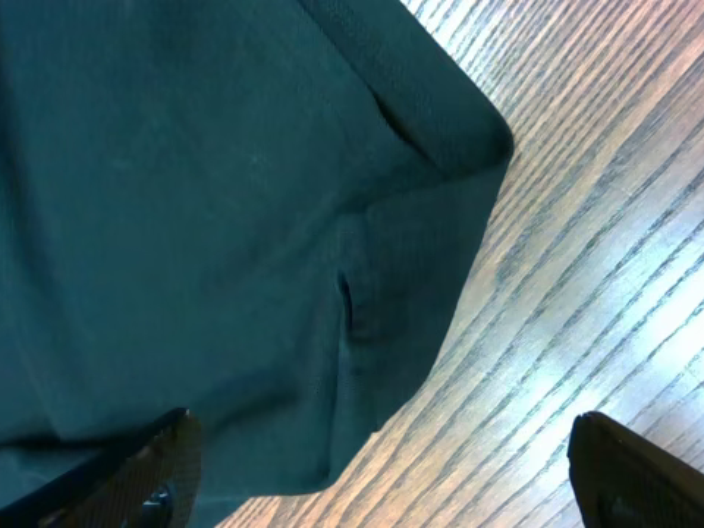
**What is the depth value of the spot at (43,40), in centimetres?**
I'd say 19 centimetres.

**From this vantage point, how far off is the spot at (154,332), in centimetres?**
21 centimetres, roughly.

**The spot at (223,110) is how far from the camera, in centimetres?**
18 centimetres from the camera.

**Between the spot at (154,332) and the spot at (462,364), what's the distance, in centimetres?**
I get 13 centimetres.

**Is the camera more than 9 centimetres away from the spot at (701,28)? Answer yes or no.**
Yes.

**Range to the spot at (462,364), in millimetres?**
Roughly 182 millimetres from the viewpoint.

